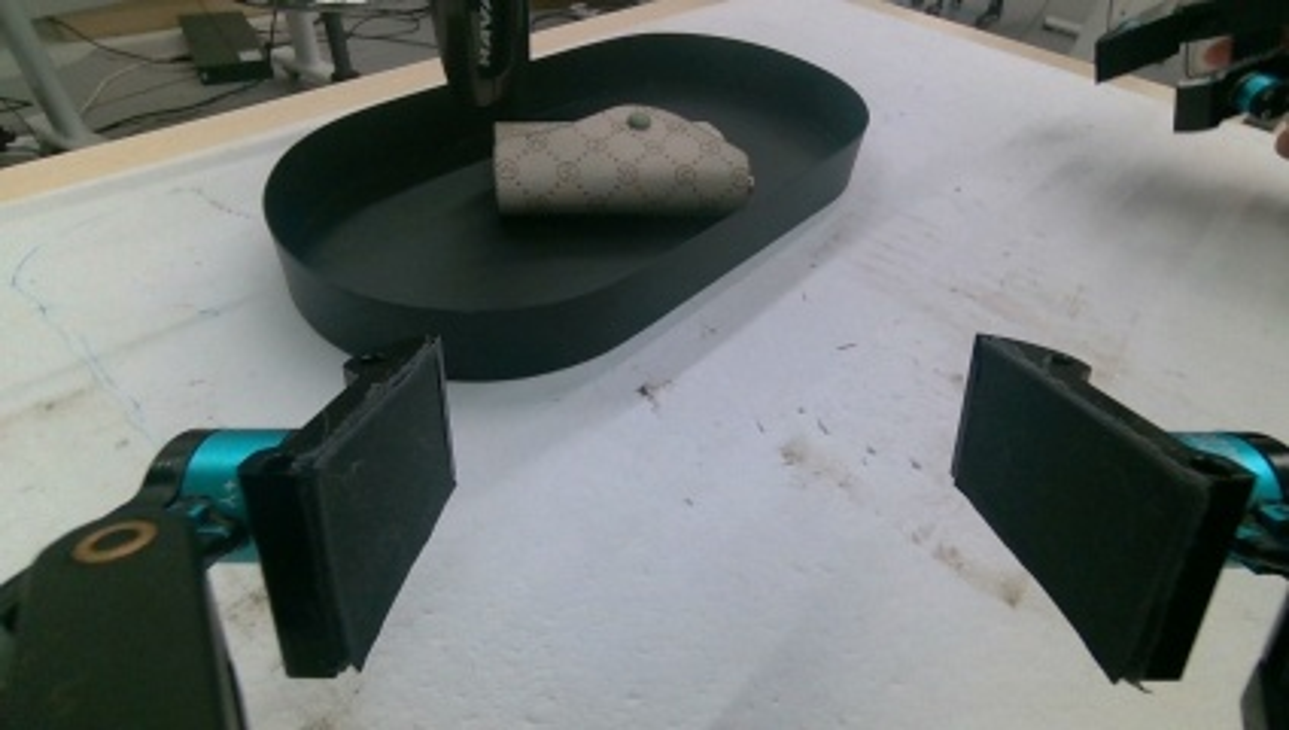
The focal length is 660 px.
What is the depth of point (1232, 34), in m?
0.320
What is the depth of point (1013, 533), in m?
0.091
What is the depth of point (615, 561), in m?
0.175
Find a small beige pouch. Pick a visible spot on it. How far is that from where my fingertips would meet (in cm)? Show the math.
Where the fingertips would meet: at (701, 409), depth ≈ 11.4 cm
Small beige pouch: at (633, 159), depth ≈ 27.5 cm
Ahead = object depth − fingertip depth = 27.5 − 11.4 = 16.1 cm
Right of the fingertips ≈ -1.4 cm
Down from the fingertips ≈ -9.3 cm
Distance = √(ahead² + right² + down²) = √(16.1² + (-1.4)² + (-9.3)²) = 18.6 cm
